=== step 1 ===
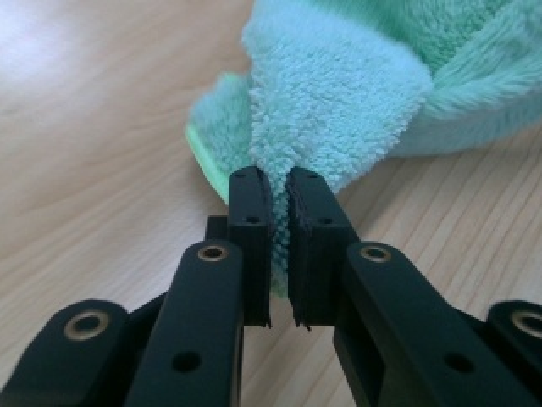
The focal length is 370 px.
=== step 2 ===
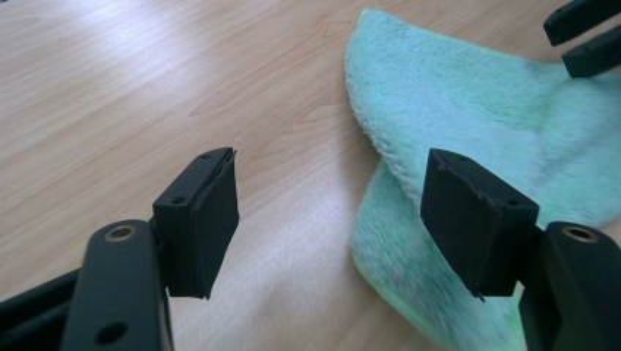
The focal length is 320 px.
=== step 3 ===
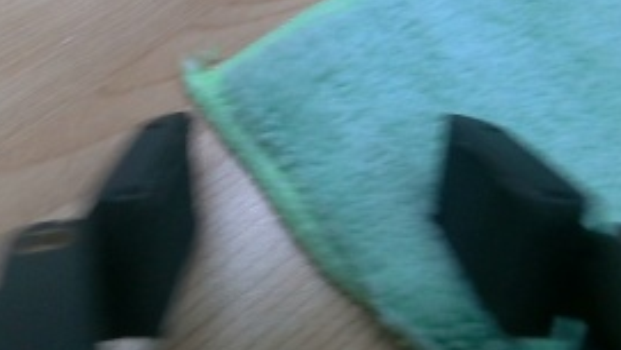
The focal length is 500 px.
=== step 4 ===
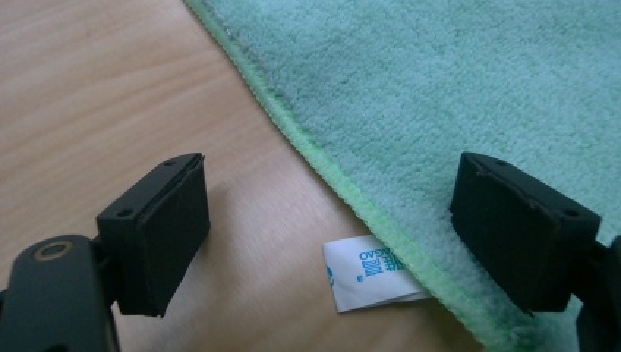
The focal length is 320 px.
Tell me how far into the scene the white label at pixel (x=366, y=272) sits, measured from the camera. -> 9.6 cm
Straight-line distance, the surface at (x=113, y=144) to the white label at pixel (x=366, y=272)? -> 9.8 cm
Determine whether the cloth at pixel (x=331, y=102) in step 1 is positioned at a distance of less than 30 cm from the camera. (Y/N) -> Y
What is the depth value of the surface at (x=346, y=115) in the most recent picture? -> 10.2 cm
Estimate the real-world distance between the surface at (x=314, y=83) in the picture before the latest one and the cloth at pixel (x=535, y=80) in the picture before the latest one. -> 5.0 cm
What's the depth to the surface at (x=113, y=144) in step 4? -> 11.3 cm
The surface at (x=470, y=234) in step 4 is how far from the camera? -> 8.3 cm
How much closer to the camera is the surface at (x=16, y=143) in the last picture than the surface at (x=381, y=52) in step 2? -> 12.1 cm
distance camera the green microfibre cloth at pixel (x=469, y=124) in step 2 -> 20.4 cm
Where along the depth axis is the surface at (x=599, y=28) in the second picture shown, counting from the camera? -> 25.0 cm
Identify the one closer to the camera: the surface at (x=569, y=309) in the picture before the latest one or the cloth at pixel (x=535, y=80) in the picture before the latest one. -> the surface at (x=569, y=309) in the picture before the latest one
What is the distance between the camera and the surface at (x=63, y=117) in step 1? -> 17.6 cm
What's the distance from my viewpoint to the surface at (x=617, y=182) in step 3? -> 10.3 cm
